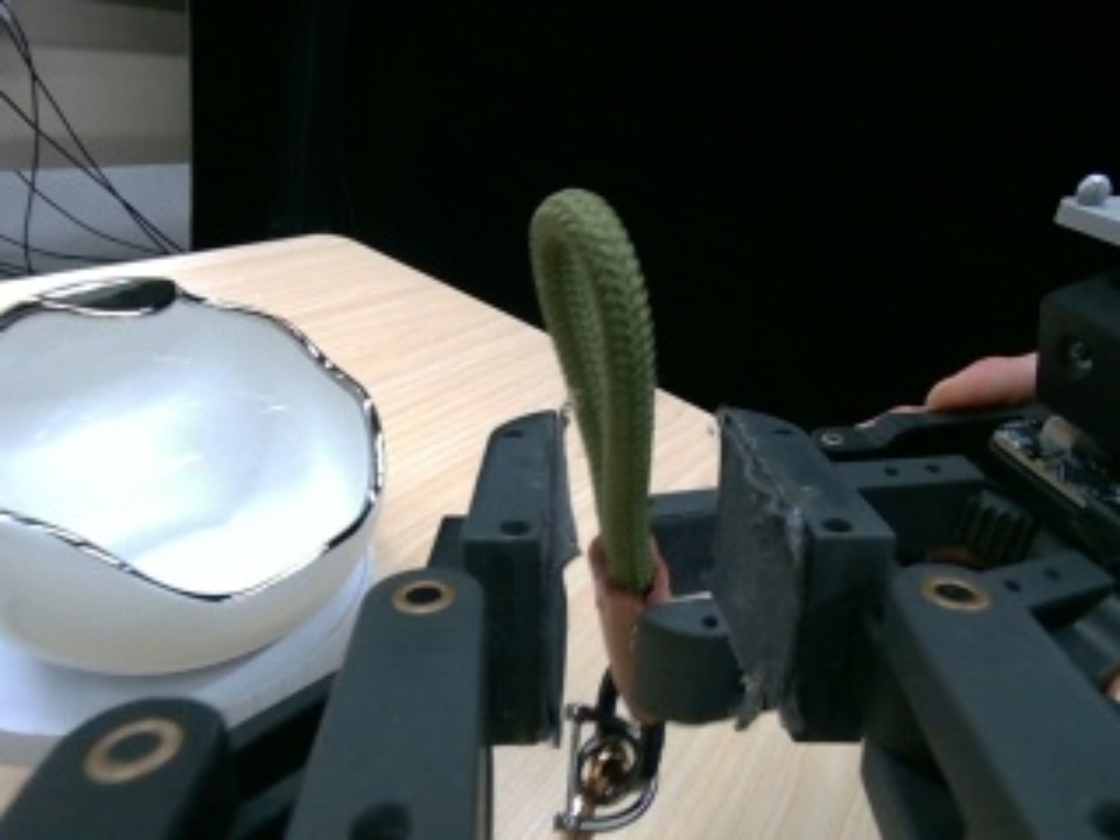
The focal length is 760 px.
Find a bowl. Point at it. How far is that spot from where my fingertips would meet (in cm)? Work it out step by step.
Where the fingertips would meet: at (645, 470), depth ~ 11.4 cm
Bowl: at (145, 477), depth ~ 28.0 cm
Forward = object depth - fingertip depth = 28.0 - 11.4 = 16.6 cm
Right of the fingertips ~ -17.1 cm
Down from the fingertips ~ 1.4 cm
Distance = sqrt(forward**2 + right**2 + down**2) = sqrt(16.6**2 + (-17.1)**2 + 1.4**2) = 23.9 cm
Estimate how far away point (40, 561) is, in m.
0.188
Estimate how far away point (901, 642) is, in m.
0.066
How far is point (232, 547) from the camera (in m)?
0.291
